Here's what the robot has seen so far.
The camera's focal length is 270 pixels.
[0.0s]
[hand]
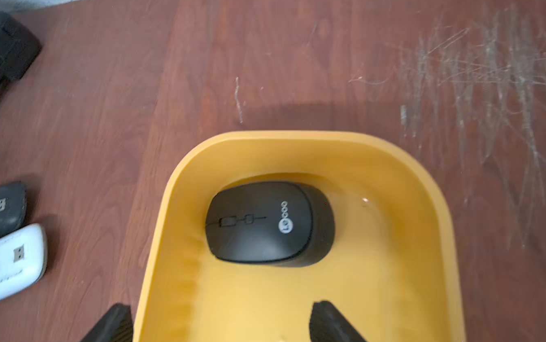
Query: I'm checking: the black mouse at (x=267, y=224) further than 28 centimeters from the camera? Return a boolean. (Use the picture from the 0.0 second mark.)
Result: false
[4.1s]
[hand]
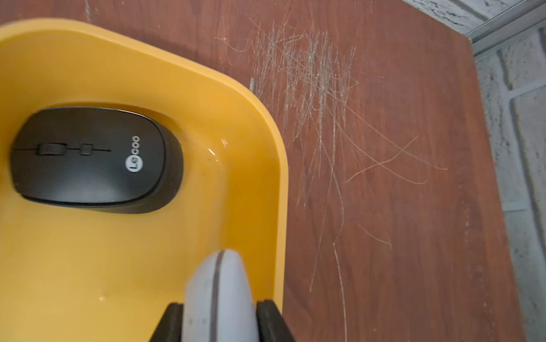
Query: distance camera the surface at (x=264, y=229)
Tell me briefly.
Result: 16.0 centimeters or so.
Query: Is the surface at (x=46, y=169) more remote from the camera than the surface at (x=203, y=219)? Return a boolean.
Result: false
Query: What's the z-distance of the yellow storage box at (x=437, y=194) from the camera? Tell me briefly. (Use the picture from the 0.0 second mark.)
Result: 15.9 centimeters.
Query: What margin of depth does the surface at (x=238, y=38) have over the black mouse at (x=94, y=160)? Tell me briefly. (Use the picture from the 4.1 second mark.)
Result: Just about 11.4 centimeters.
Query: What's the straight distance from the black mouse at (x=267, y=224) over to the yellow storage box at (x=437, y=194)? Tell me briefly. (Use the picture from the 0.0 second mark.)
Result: Approximately 9.8 centimeters.
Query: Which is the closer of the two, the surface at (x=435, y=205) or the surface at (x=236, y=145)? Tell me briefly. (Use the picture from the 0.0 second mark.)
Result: Should be the surface at (x=435, y=205).
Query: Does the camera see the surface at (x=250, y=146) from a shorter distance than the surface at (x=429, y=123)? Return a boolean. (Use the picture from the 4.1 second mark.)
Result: true
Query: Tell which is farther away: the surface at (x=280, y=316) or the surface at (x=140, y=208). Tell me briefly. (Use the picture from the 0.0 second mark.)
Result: Farther: the surface at (x=140, y=208)
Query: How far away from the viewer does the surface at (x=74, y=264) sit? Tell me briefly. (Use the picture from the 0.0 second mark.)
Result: Close to 24.2 centimeters.
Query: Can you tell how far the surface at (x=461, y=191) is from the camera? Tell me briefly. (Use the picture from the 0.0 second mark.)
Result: Roughly 22.3 centimeters.
